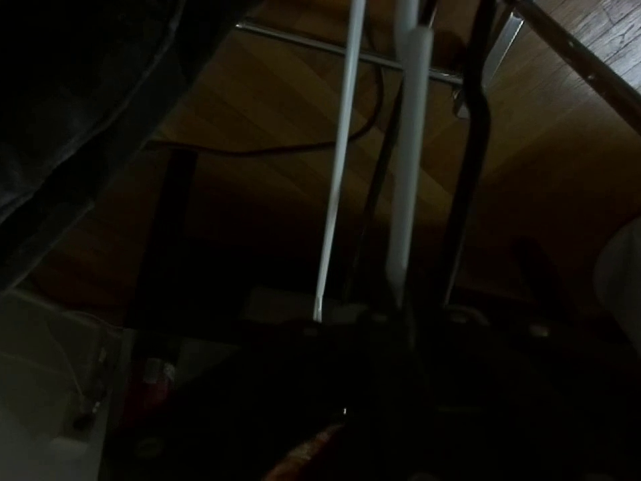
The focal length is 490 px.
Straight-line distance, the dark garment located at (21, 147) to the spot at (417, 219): 91.7 cm.
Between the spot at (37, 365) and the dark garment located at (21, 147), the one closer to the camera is the dark garment located at (21, 147).
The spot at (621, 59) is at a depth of 92.9 cm.
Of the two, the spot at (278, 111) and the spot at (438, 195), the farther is the spot at (438, 195).
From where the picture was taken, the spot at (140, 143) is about 49.4 cm away.
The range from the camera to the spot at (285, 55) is 85.3 cm.
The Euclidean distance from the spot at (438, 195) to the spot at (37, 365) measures 99.0 cm.
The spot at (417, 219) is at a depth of 110.7 cm.
